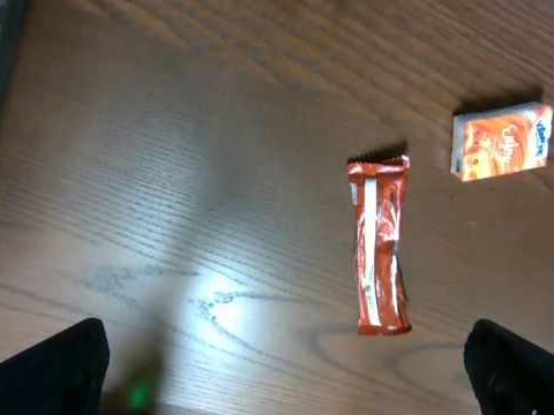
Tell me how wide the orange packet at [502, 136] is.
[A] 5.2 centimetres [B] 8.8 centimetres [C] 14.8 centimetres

A

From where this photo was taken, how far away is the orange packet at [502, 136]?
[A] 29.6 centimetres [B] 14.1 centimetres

A

